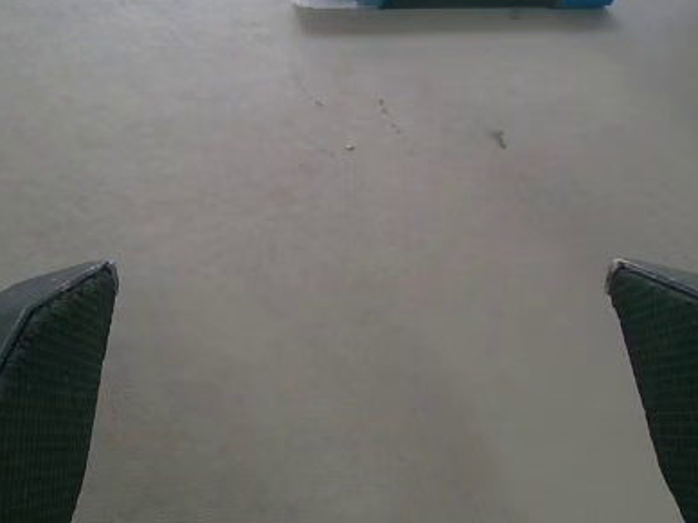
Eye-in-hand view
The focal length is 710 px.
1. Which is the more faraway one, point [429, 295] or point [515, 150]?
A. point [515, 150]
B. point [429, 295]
A.
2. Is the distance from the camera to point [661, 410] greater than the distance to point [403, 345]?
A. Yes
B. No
B.
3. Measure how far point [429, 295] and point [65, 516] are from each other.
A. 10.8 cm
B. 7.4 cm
A.
